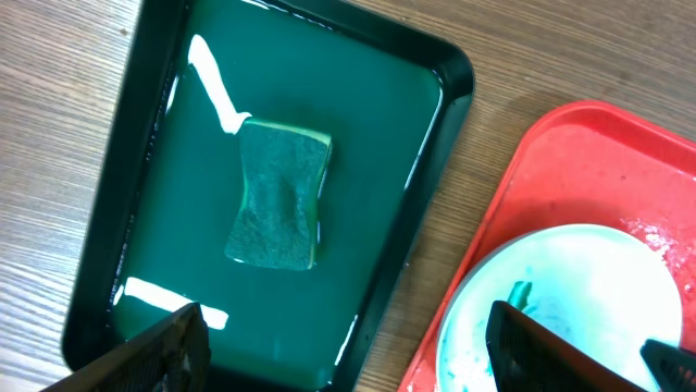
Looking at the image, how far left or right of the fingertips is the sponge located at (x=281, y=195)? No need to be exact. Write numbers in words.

left by four centimetres

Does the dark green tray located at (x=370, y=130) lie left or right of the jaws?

right

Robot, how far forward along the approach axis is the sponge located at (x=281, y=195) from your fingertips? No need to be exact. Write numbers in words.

thirteen centimetres

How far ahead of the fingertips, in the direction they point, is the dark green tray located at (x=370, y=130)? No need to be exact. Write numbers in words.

sixteen centimetres

